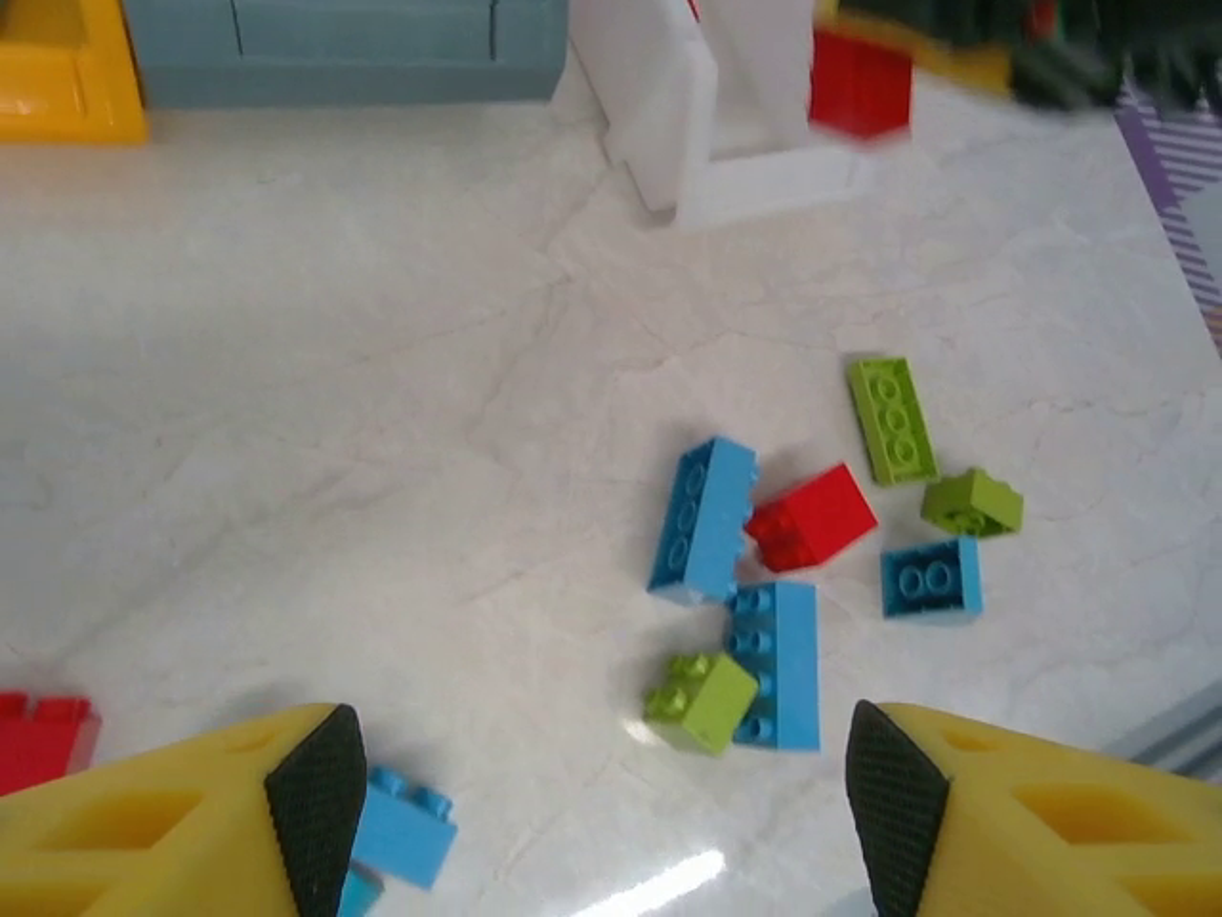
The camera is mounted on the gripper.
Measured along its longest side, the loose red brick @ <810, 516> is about 2.0 inches.
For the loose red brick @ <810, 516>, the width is 1.3 inches.
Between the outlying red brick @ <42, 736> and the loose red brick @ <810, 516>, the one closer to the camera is the outlying red brick.
